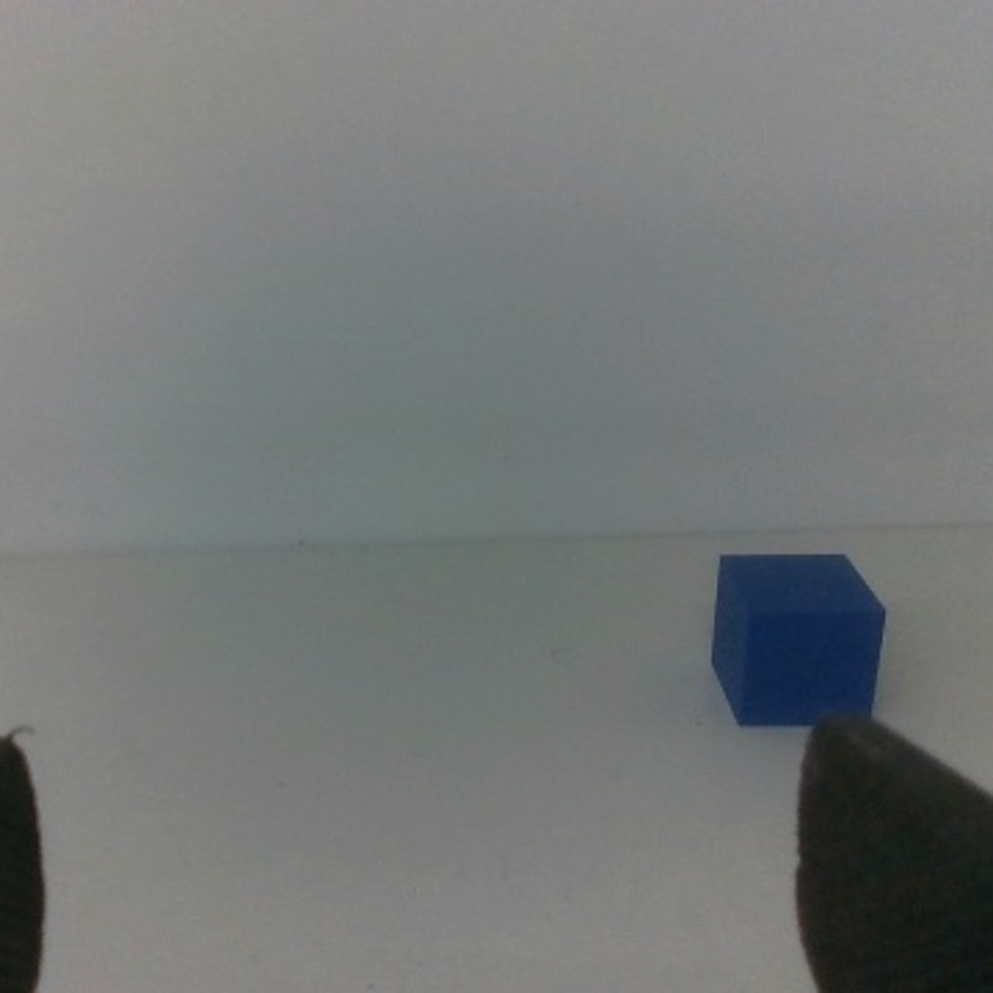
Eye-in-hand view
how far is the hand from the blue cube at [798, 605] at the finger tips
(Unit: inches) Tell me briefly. Something like 14.8in.
